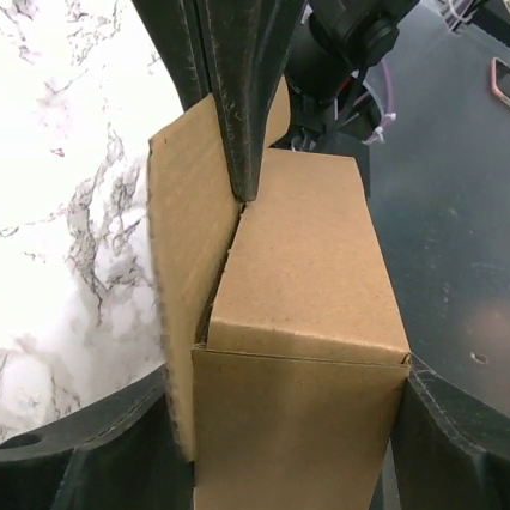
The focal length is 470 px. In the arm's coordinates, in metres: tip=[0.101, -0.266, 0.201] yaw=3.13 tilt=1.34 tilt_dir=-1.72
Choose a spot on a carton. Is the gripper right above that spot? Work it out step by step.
Carton: at (296, 313)
Spot straight below the gripper: (296, 352)
Gap right in the image: about -0.018 m
Gap up in the image: about -0.002 m
Image right, in the arm's axes = (cos(yaw), sin(yaw)) = (cos(3.13), sin(3.13)) = (-1.000, 0.012)
Image up, in the arm's axes = (-sin(yaw), cos(yaw)) = (-0.012, -1.000)
Move = gap right * image right + gap up * image up = -0.018 * (-1.000, 0.012) + (-0.002) * (-0.012, -1.000) = (0.018, 0.002) m
New position = tip + move = (0.101, -0.266) + (0.018, 0.002) = (0.119, -0.264) m
Length of the move = sqrt(0.018^2 + 0.002^2) = 0.018 m
Lined up (within 0.02 m)? 0.018 < 0.02, so yes
